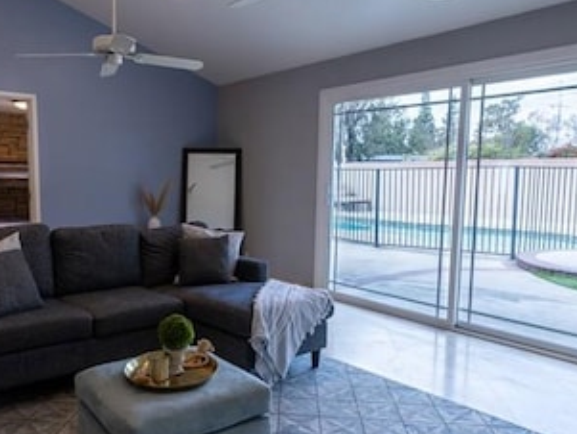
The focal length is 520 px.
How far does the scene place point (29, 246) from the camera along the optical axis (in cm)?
351

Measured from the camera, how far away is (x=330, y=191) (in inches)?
227

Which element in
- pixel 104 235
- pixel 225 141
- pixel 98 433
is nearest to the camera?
pixel 98 433

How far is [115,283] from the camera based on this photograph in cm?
388

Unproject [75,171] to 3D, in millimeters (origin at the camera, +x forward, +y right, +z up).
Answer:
(5928, -2494, 520)

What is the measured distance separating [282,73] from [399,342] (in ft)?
11.2

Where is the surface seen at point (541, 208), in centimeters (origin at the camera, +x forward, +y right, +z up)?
(464, 213, 7)

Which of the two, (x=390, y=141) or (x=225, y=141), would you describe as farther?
(x=225, y=141)

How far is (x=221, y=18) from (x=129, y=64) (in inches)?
66.8

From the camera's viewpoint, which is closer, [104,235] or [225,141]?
[104,235]

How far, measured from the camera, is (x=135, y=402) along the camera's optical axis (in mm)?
2101

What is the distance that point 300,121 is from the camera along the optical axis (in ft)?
19.8

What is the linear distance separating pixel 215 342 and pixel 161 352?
1195 mm

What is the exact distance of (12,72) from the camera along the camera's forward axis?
212 inches

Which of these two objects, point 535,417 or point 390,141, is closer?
point 535,417

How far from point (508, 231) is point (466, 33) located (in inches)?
68.0

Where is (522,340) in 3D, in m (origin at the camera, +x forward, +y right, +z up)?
(4.34, 1.86, -1.00)

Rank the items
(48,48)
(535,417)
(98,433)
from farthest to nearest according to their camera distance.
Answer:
(48,48)
(535,417)
(98,433)

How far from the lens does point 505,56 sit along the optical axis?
4288 mm

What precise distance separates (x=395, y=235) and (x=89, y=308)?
11.7 ft

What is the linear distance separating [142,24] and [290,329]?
4054mm

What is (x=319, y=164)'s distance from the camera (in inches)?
228

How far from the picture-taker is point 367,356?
4037 mm
